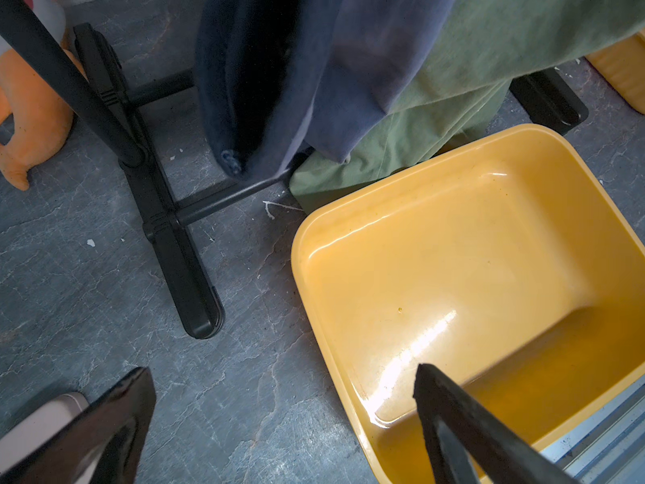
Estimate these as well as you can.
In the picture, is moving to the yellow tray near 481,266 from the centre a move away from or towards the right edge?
towards
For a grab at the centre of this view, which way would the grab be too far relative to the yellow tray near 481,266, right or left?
left
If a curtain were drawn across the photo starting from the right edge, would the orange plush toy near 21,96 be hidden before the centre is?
no
